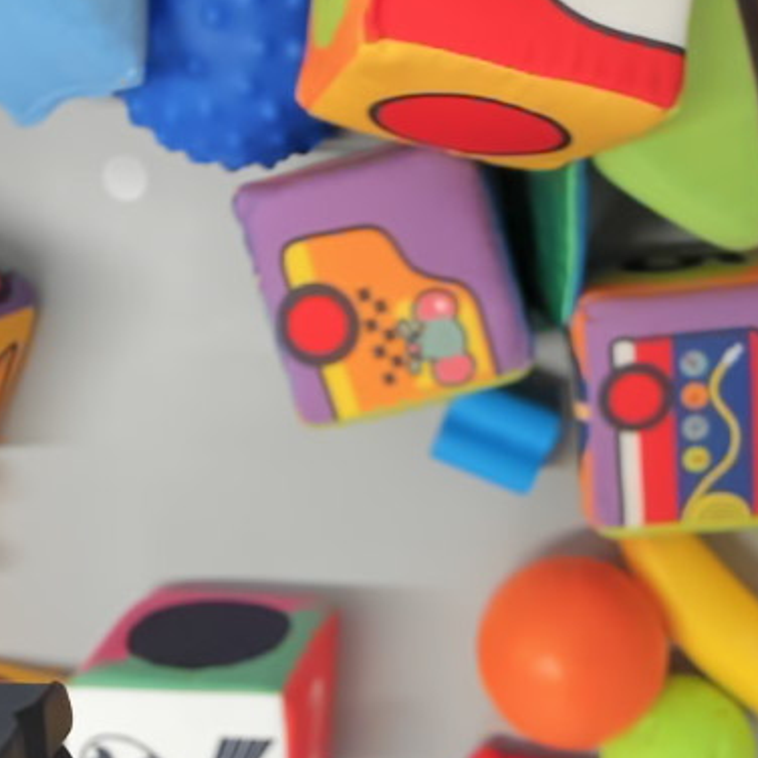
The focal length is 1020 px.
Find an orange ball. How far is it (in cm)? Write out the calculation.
Pixel: (571, 634)
Edges: (505, 583), (639, 717)
Span in pixels = √((639 - 505)² + (717 - 583)²) = 190 px
Actual span ≈ 6.9 cm
Distance = focal length × actual span / span in pixels = 1020 × 6.9 / 190 = 37.0 cm
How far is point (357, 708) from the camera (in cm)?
44.6
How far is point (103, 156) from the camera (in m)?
0.384
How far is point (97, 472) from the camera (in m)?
0.418
